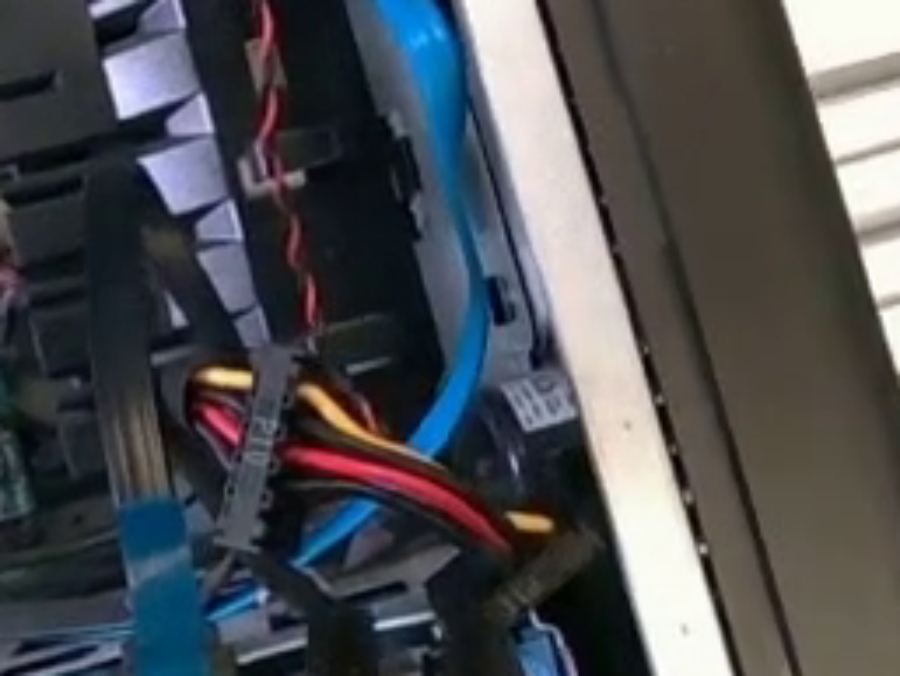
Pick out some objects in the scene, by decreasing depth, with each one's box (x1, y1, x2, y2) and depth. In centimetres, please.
- black cable connector: [487, 525, 606, 627]; 18.3 cm
- multicolored wire bundle: [186, 364, 557, 560]; 16.1 cm
- black cable connector: [214, 343, 305, 553]; 15.8 cm

